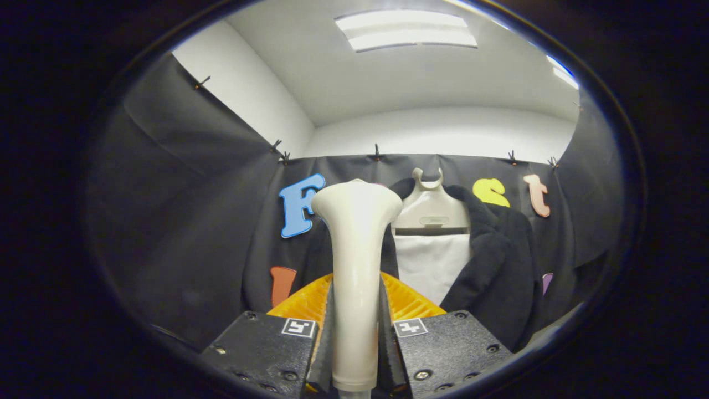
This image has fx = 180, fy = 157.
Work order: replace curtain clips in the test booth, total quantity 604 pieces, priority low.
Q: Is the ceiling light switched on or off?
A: On
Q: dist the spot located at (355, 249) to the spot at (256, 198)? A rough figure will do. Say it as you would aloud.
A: eighty-four centimetres
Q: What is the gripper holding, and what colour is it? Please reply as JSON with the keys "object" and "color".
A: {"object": "smooth handle-like item with a flared top", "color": "cream"}
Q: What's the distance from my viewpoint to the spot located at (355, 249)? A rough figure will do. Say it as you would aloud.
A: twelve centimetres
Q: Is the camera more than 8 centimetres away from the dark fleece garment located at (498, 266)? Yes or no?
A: yes
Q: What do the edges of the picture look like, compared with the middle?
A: Dark, with a black vignette
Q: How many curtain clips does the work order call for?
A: The work order calls for 604 pieces.
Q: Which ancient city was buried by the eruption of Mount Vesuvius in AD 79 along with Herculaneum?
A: Pompeii
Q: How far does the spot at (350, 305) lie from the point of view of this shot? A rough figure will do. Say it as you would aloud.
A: nine centimetres
